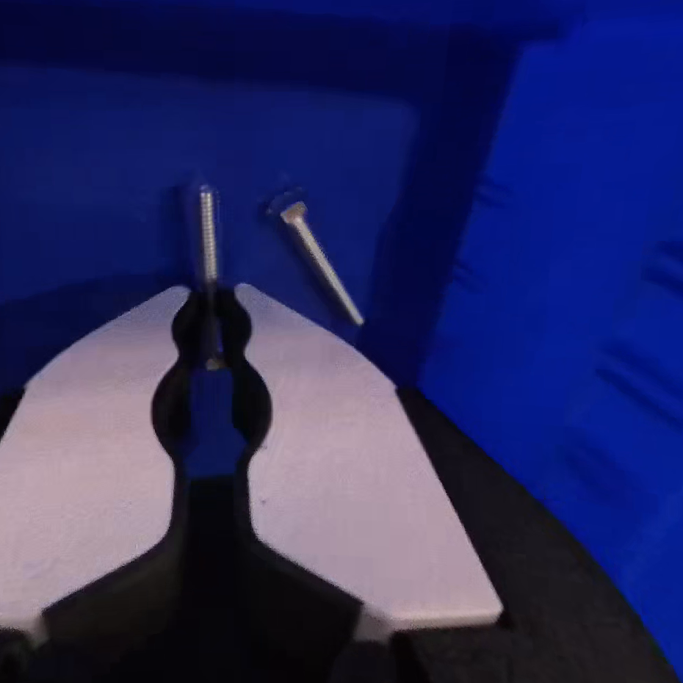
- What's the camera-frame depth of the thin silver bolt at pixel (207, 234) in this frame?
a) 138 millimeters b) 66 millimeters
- a
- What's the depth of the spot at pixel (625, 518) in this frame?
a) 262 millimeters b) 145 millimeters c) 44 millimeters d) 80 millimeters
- b
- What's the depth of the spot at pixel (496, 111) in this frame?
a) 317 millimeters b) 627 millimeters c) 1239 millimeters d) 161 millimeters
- d
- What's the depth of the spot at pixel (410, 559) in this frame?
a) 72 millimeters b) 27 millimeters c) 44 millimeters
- a
